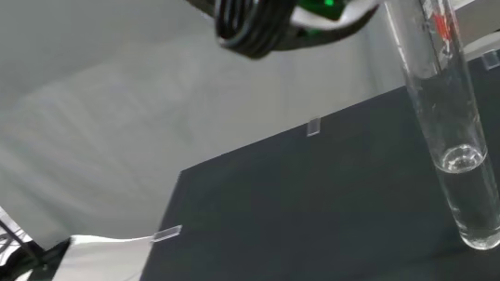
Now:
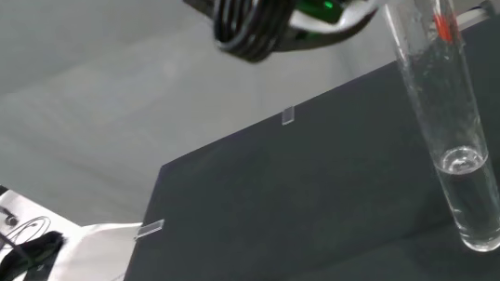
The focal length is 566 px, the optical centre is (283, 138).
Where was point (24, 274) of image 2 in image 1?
[29, 272]
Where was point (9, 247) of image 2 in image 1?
[17, 245]
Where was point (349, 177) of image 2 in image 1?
[377, 193]
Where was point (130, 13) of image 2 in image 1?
[155, 16]
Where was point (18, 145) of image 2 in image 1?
[34, 142]
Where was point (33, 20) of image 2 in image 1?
[59, 18]
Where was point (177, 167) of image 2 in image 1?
[196, 173]
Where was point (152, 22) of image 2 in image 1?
[177, 27]
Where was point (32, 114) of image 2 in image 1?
[50, 112]
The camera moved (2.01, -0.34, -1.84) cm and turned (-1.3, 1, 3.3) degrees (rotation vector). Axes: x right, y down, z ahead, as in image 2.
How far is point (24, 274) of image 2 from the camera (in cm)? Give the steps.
Match in image 1: (29, 272)
Lens distortion: small
With the camera's turn undone = (29, 272) rotated by (1.3, -1, -3.3) degrees = (26, 274)
Disparity in x = 26 - 24 = 2 px, too small to triangulate
Depth by eye ~ 241.0 cm
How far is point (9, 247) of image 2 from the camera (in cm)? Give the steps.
Match in image 1: (17, 245)
Lens distortion: small
With the camera's turn undone = (17, 245) rotated by (1.3, -1, -3.3) degrees = (12, 248)
Disparity in x = 12 - 9 = 3 px, too small to triangulate
Depth by eye ~ 262.0 cm
